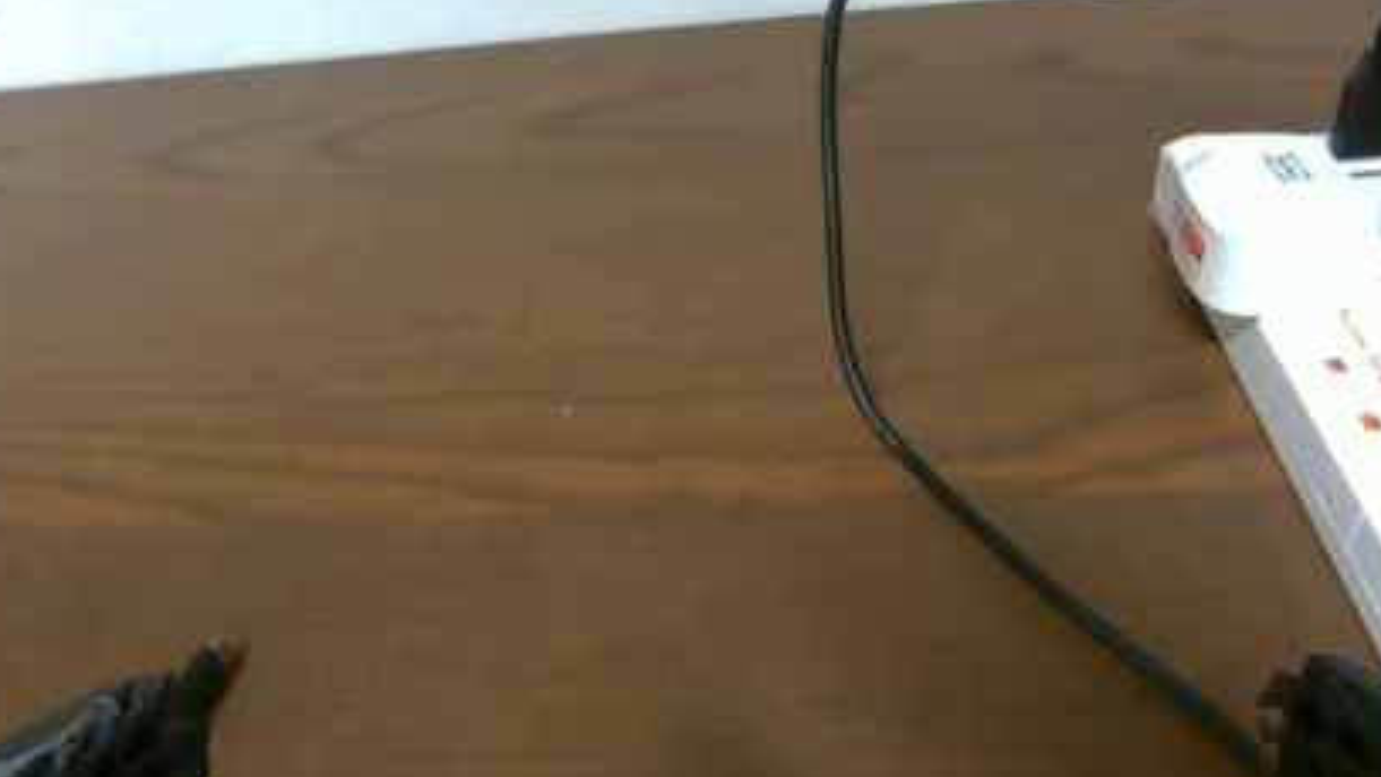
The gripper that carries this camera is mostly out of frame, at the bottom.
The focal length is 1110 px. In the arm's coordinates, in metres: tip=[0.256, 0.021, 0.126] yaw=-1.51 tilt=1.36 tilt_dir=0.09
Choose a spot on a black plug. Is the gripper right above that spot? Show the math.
Black plug: at (1379, 86)
Going straight down, the gripper lands: below the picture
Offset right in the picture ≈ 0.171 m
Offset up in the picture ≈ 0.221 m
Picture right, in the arm's axes = (cos(yaw), sin(yaw)) = (cos(-1.51), sin(-1.51)) = (0.061, -0.998)
Picture up, in the arm's axes = (-sin(yaw), cos(yaw)) = (0.998, 0.061)
Move = offset right × picture right + offset up × picture up = 0.171 × (0.061, -0.998) + 0.221 × (0.998, 0.061) = (0.231, -0.157) m
Target = tip + move = (0.256, 0.021) + (0.231, -0.157) = (0.487, -0.136) m
Distance to move = √(0.231² + (-0.157)²) = 0.279 m
Lined up (within 0.02 m)? 0.279 ≥ 0.02, so no
